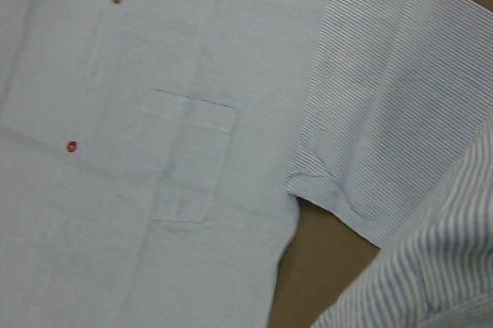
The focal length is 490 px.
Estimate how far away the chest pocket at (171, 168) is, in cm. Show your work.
Real span ≈ 11.7 cm
Endpoints: (159, 219), (189, 97)
Span in the image = √((189 − 159)² + (219 − 97)²) = 126 px
Depth = focal length × real span / span in the image = 490 × 11.7 / 126 = 45.5 cm
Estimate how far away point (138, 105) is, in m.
0.490
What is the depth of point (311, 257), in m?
0.395
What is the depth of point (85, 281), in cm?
47.8
